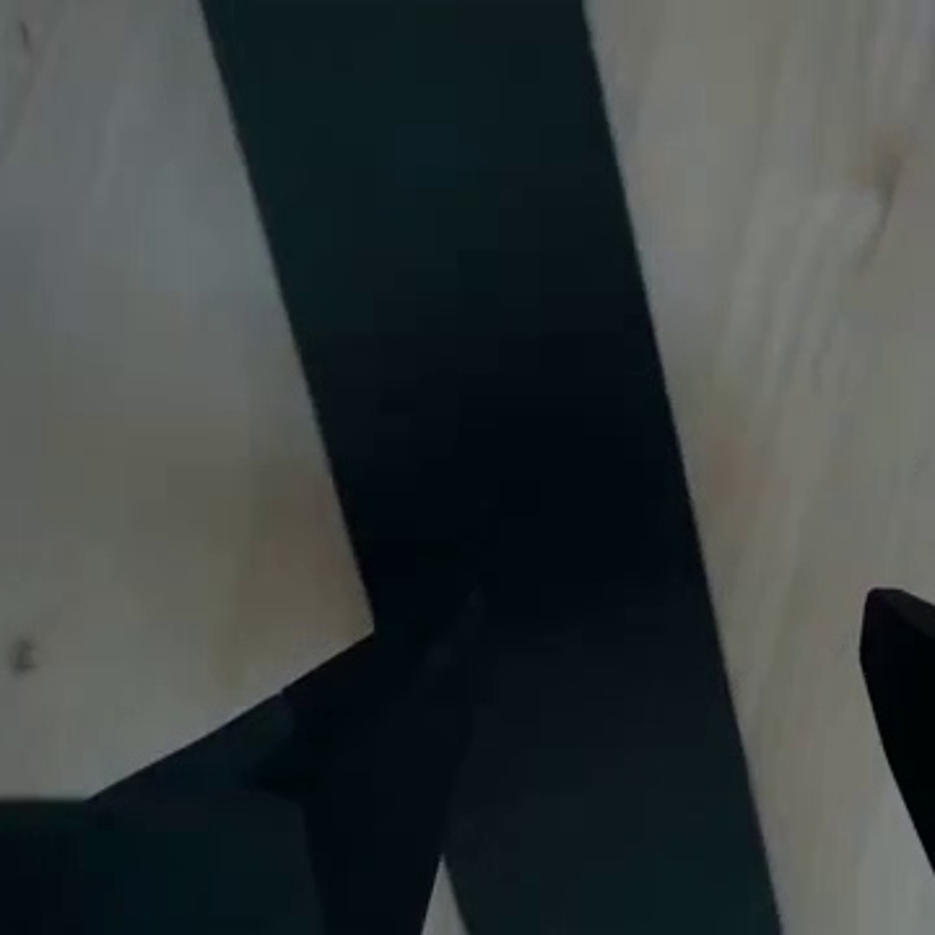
How far does the hand need to go straight ahead to be even with the black cover strip at (416,107)? In millimeters, please. Roughly is fine. Leave out the unit.
38
Does reaching the black cover strip at (416,107) mean moving the hand left or right?
left
My hand camera: how far up or down to the black cover strip at (416,107) from my aim? In millimeters, please. Roughly is fine.
up: 62
